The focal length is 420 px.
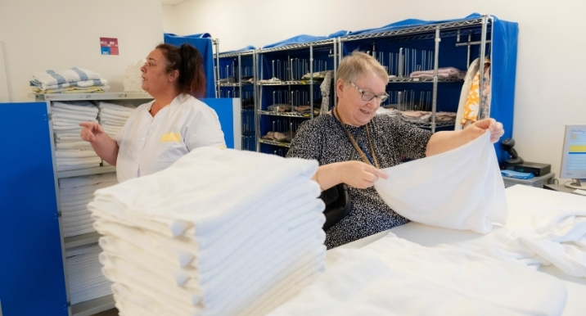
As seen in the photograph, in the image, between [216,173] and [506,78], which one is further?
[506,78]

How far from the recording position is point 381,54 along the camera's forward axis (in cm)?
461

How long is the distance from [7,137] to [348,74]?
1.69m

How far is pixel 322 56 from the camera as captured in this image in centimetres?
548

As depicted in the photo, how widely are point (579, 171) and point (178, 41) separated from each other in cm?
363

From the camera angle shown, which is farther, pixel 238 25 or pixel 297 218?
pixel 238 25

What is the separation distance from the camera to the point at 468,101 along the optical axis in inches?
131

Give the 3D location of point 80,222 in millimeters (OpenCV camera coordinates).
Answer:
(-1251, 378, 2473)

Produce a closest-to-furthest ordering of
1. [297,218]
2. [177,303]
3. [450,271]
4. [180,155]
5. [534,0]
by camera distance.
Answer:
[177,303]
[297,218]
[450,271]
[180,155]
[534,0]

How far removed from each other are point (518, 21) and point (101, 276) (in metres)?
3.75

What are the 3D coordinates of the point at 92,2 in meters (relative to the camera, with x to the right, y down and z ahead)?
(-1.30, -1.01, 2.72)

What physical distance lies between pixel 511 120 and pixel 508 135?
0.42ft

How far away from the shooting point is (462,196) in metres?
1.59

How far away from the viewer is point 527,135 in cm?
364

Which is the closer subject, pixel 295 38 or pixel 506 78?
pixel 506 78

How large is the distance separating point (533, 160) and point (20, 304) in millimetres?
3881

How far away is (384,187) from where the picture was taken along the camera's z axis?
63.3 inches

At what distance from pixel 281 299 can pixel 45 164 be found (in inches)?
76.7

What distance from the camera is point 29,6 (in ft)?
8.21

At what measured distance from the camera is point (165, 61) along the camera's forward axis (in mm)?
2154

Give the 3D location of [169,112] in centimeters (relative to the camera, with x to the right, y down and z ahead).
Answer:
(-63, -23, 213)

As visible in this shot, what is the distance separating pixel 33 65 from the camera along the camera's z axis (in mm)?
2551

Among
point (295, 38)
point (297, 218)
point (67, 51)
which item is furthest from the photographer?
point (295, 38)
